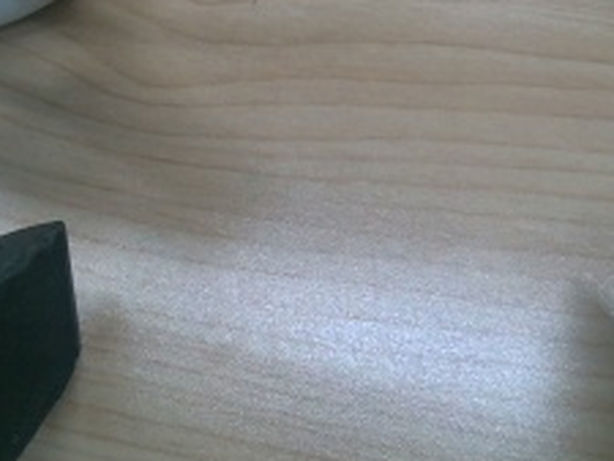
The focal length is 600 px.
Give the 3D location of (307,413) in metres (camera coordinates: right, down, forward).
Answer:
(0.000, 0.029, 0.096)

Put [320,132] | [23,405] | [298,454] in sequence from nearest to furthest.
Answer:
[23,405] < [298,454] < [320,132]

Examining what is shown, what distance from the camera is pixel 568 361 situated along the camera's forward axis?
0.100 m

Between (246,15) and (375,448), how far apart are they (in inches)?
3.67

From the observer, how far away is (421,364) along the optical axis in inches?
3.91

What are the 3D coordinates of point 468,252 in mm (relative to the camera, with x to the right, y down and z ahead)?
(29, 4, 108)

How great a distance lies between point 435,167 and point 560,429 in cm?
5.0

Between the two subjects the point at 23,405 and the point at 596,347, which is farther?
the point at 596,347

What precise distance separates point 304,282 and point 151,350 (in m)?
0.028

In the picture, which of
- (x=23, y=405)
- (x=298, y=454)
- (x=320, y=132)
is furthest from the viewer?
(x=320, y=132)

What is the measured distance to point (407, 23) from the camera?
130 mm

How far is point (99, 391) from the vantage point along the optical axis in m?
0.097

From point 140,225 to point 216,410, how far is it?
0.037 m

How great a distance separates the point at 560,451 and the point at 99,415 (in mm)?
73

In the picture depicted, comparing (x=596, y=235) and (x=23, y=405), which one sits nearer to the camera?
(x=23, y=405)

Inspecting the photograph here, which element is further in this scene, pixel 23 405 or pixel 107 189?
pixel 107 189

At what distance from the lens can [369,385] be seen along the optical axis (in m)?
0.098

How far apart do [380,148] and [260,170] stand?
0.024m

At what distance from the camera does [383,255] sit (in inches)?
4.22

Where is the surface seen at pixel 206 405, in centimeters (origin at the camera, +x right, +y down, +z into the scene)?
(-1.6, 2.8, 9.6)

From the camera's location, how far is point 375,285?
0.105 metres

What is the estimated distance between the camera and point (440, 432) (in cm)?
9.5

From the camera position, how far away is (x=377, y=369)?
0.099 meters
